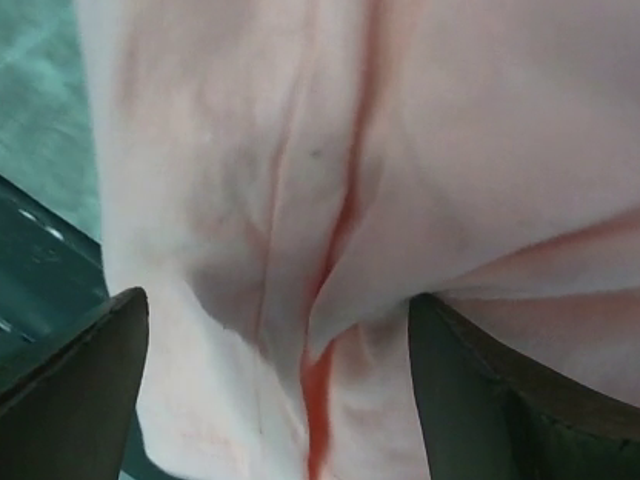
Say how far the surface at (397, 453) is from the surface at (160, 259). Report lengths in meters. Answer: Close to 0.083 meters.
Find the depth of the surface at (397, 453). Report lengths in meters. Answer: The surface at (397, 453) sits about 0.166 meters away.
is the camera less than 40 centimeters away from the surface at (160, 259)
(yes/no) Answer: yes
